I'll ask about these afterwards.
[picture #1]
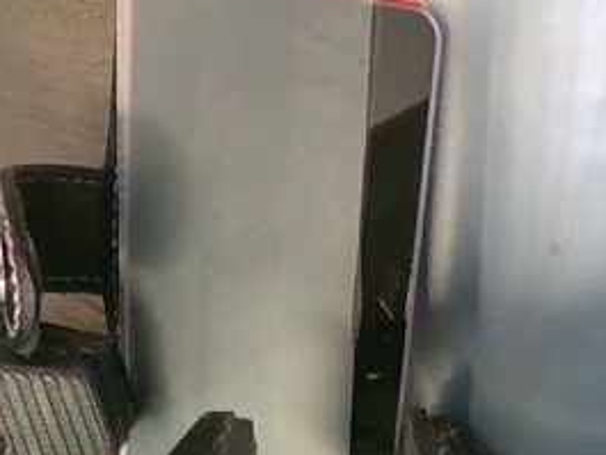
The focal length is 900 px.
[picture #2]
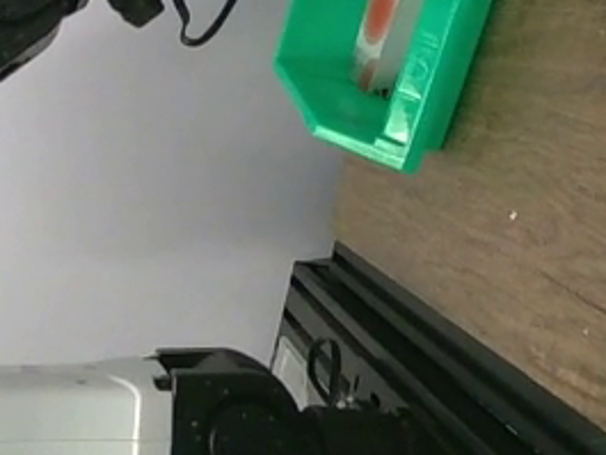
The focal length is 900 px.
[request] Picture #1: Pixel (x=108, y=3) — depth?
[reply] Around 144mm.
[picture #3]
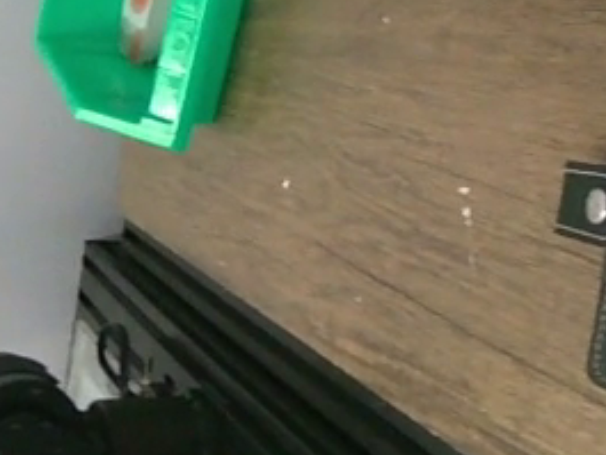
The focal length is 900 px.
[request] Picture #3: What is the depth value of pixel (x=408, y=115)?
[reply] Looks like 359mm.
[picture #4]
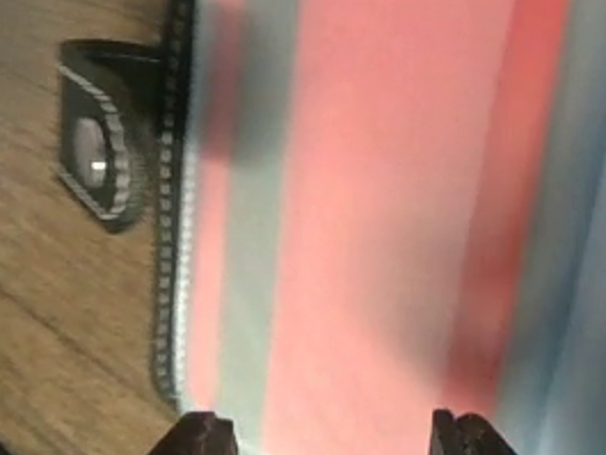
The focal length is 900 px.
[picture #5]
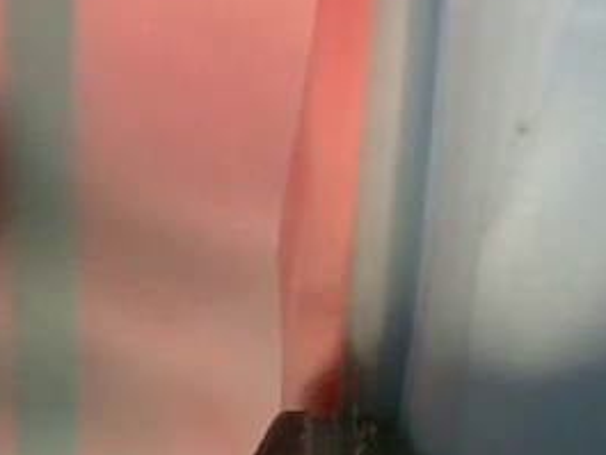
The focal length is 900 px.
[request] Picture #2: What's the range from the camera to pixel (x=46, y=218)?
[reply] Estimated at 738mm.
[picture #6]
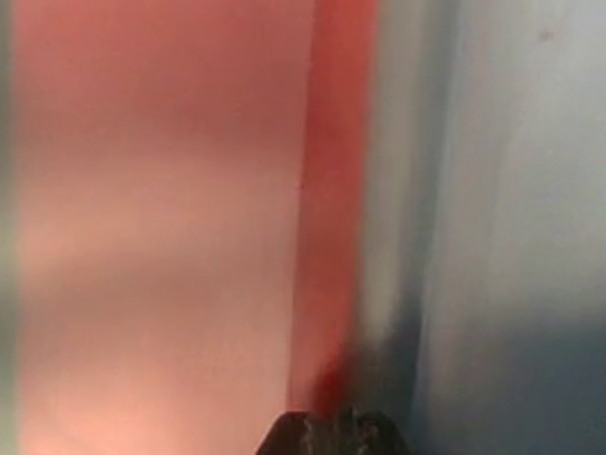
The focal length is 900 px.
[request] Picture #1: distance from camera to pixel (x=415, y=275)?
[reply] Around 89mm.
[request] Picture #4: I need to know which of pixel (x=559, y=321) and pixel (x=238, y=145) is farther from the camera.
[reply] Farther: pixel (x=238, y=145)
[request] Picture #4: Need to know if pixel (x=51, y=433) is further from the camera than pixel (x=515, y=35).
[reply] Yes
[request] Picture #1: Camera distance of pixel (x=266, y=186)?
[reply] It's about 105mm away.
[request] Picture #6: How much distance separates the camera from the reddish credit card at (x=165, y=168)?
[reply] 93mm or so.
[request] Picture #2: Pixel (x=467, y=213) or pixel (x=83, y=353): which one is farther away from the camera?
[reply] I think pixel (x=83, y=353).
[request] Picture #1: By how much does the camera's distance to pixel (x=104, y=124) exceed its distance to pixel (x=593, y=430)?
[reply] Something like 77mm.
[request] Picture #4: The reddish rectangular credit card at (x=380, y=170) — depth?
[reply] Looks like 110mm.
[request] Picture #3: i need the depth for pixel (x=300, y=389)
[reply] 433mm, roughly.
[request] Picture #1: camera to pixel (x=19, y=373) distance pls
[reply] Roughly 125mm.
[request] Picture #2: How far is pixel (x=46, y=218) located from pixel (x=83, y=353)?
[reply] Straight line: 122mm.
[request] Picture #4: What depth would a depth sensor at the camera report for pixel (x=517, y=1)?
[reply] 91mm or so.
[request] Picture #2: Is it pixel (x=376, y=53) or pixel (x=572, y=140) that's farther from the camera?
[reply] It would be pixel (x=376, y=53).
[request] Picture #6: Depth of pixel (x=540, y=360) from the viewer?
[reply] Depth: 74mm.
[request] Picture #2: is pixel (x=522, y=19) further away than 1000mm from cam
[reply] No
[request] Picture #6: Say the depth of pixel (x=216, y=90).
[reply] The depth is 89mm.
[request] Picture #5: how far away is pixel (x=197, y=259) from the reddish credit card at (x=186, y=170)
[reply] approx 10mm
